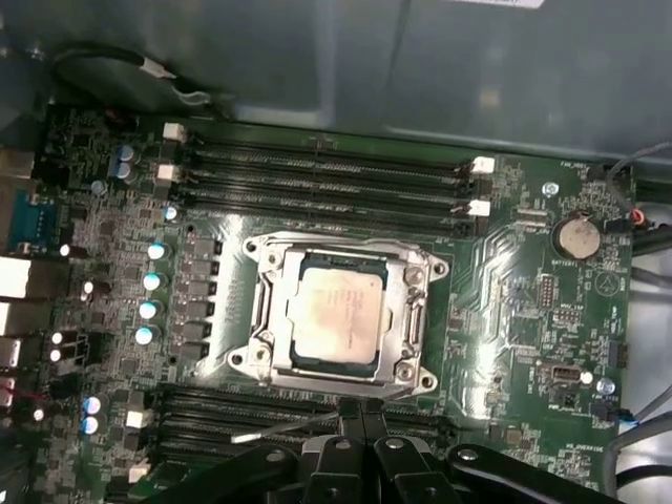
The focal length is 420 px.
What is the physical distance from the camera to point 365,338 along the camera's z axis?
0.198 m

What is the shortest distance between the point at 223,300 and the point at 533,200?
16.4 centimetres

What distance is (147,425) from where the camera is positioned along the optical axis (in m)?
0.191

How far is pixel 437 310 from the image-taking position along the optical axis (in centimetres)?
20.6

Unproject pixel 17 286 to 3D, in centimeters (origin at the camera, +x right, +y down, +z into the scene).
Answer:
(-13.8, 1.3, 17.9)

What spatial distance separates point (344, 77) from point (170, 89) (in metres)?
0.084

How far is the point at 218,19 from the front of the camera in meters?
0.135

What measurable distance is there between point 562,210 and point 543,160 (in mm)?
27

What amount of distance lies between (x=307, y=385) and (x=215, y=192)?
0.106 metres

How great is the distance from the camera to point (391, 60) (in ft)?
0.472

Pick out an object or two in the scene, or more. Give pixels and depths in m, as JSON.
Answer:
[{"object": "circuit board", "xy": [504, 303], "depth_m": 0.206}, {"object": "shiny silver cpu cover", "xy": [406, 314], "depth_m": 0.200}]

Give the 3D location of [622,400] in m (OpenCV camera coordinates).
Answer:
(0.151, 0.075, 0.215)

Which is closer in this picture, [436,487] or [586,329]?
[436,487]

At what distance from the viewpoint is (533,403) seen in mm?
203

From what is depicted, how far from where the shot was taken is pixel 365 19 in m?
0.123

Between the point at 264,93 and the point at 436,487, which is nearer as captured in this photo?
the point at 436,487

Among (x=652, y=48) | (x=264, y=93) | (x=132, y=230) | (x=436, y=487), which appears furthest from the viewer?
(x=132, y=230)

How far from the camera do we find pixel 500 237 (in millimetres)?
208
